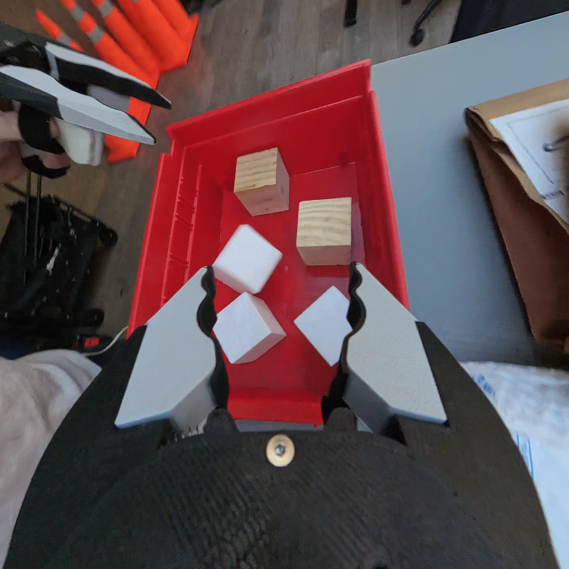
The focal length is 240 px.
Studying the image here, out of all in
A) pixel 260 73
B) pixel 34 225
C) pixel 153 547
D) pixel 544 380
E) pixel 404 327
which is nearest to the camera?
pixel 153 547

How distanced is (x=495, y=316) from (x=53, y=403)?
45.6 centimetres

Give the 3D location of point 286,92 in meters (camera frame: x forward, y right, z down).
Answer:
(0.222, 0.002, -0.179)

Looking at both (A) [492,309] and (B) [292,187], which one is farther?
(B) [292,187]

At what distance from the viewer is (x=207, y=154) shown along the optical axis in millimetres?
286

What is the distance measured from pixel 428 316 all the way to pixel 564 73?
296mm

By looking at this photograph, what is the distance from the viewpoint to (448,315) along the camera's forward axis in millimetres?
222

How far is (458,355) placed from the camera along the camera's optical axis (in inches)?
8.32

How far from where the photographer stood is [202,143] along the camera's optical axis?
27.2 cm

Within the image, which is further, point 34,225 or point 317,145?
point 34,225

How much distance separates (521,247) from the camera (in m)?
0.20

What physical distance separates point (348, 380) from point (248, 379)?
0.21 m

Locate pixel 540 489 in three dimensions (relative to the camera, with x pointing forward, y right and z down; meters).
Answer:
(0.119, 0.127, 0.102)

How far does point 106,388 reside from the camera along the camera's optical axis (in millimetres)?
67

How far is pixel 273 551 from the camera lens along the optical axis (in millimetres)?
38

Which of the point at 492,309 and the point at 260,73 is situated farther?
the point at 260,73

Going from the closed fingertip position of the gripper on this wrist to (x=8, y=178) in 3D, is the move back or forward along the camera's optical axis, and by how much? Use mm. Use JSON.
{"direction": "forward", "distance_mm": 90}

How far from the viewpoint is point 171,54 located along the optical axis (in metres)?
2.06

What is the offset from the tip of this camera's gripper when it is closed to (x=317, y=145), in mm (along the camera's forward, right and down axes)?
(119, 39, -145)

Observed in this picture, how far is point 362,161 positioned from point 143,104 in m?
2.60

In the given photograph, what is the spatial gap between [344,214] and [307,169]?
0.12 m

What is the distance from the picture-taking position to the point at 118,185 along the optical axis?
1.92 metres

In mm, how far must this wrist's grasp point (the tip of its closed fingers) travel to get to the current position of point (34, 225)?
1916

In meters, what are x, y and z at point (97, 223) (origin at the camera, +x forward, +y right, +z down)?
(1.529, -1.198, -0.390)

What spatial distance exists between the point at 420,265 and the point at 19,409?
16.48 inches

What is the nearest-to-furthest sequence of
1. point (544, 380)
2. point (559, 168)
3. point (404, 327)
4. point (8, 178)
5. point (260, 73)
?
point (404, 327)
point (544, 380)
point (559, 168)
point (8, 178)
point (260, 73)

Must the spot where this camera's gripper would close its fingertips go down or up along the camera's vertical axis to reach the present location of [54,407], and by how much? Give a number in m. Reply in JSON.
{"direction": "down", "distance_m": 0.148}
